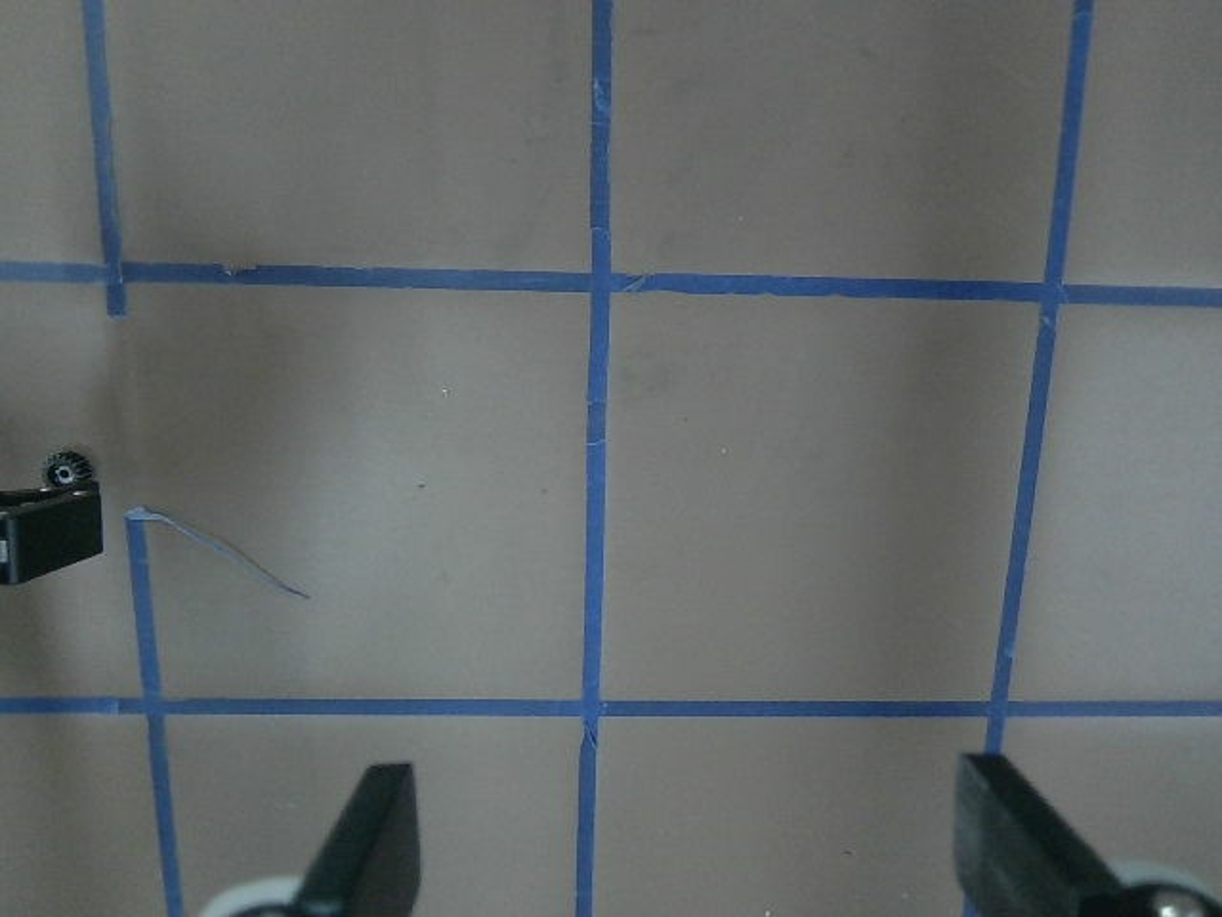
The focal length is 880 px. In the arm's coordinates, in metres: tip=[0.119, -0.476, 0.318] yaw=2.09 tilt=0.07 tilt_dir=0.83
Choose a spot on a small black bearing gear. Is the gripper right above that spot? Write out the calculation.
Small black bearing gear: at (65, 469)
Spot straight below the gripper: (626, 472)
Gap right in the image ~ -0.294 m
Gap up in the image ~ 0.009 m
Image right, in the arm's axes = (cos(yaw), sin(yaw)) = (cos(2.09), sin(2.09)) = (-0.496, 0.868)
Image up, in the arm's axes = (-sin(yaw), cos(yaw)) = (-0.868, -0.496)
Move = gap right * image right + gap up * image up = -0.294 * (-0.496, 0.868) + 0.009 * (-0.868, -0.496) = (0.138, -0.260) m
New position = tip + move = (0.119, -0.476) + (0.138, -0.260) = (0.257, -0.736) m
Length of the move = sqrt(0.138**2 + (-0.260)**2) = 0.294 m
Lined up (within 0.02 m)? 0.294 >= 0.02, so no
